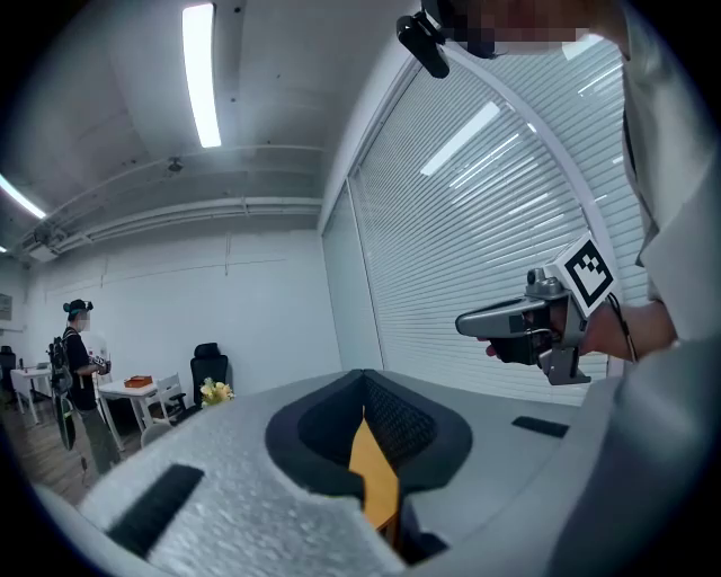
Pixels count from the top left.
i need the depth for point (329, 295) 2.29 m
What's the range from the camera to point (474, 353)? 0.55 m
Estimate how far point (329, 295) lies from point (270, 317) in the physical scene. 0.83 m
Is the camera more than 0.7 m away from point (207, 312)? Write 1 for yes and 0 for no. 1
